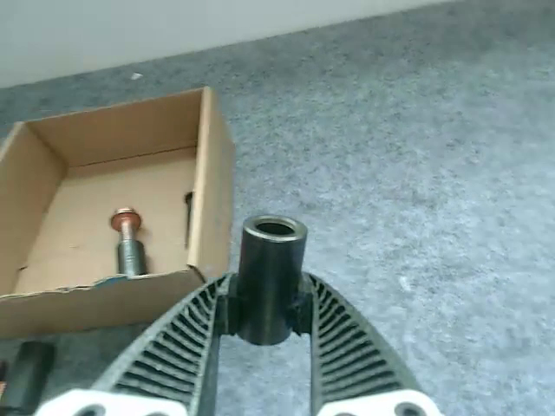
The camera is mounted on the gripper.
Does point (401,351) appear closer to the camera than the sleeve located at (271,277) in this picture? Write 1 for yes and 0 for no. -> 0
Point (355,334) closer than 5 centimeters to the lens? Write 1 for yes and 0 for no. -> 0
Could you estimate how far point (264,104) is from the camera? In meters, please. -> About 0.343 meters.
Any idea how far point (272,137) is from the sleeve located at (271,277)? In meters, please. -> 0.219 meters or so.
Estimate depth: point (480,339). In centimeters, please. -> Estimated at 18.7 centimeters.
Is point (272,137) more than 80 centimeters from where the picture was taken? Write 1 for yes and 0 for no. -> 0
